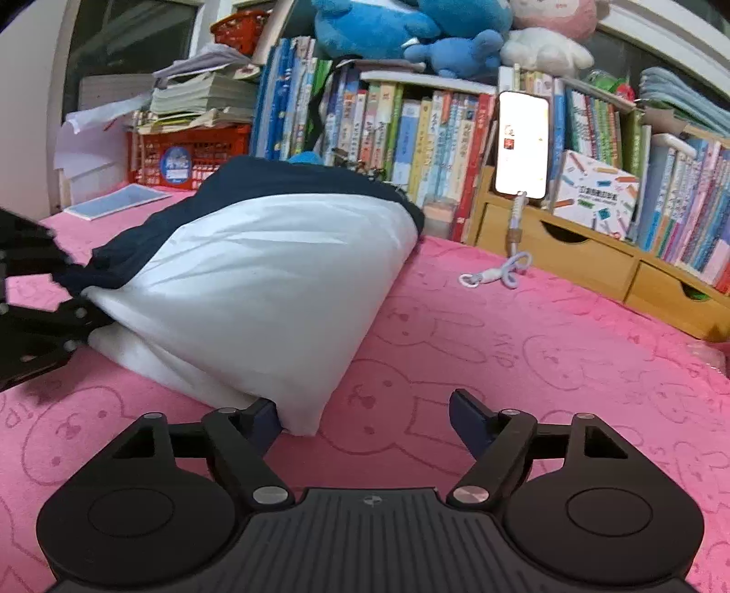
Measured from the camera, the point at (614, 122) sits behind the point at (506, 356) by 9.9 cm.
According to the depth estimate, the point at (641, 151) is 34.0 cm from the camera.
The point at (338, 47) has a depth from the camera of 39.6 cm.
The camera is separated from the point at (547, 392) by 21.7 cm.
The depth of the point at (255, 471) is 6.3 cm.
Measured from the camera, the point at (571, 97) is 36.0 cm away.
